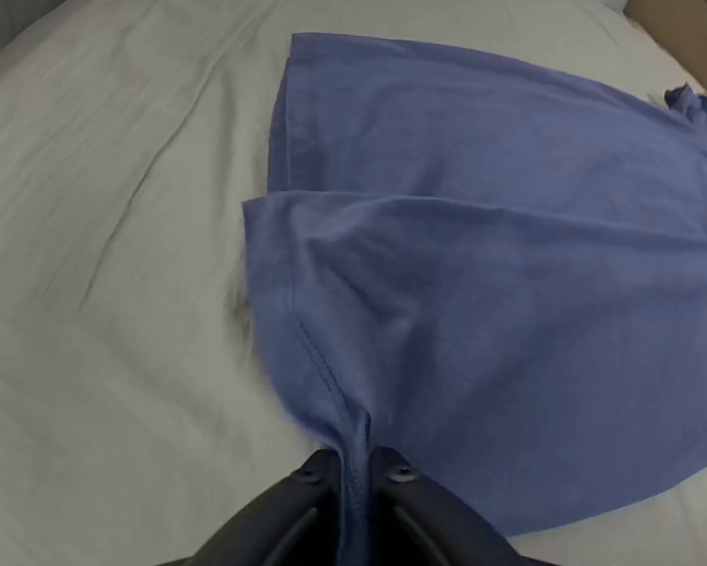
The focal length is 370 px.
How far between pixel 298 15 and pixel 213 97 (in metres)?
0.170

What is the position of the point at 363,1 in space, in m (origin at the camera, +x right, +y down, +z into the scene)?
(0.011, -0.320, 0.337)

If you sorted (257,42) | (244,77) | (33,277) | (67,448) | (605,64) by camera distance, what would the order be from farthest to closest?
(605,64) → (257,42) → (244,77) → (33,277) → (67,448)

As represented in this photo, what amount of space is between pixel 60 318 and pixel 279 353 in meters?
0.112

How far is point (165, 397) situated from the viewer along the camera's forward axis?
127 mm

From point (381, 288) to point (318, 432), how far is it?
69mm

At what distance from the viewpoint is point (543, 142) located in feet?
0.754

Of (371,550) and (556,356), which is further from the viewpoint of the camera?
(556,356)

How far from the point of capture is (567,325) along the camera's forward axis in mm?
169

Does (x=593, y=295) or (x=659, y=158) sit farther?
(x=659, y=158)

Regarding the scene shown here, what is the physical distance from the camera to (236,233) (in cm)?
16.6

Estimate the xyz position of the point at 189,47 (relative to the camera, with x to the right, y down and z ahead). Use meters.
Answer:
(-0.146, -0.212, 0.263)

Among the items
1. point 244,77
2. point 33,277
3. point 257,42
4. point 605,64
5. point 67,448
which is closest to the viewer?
point 67,448

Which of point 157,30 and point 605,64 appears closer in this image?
point 157,30

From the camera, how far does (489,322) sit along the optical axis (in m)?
0.164

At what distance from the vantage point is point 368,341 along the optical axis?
0.479 feet

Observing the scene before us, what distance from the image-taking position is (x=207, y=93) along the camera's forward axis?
0.735 ft

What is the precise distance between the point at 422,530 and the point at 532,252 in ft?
0.526

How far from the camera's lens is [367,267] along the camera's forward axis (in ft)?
0.536

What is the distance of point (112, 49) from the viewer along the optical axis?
0.275 meters

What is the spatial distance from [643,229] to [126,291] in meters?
0.316

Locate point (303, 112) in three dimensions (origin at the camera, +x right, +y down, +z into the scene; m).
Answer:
(-0.031, -0.107, 0.213)

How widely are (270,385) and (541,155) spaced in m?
0.224
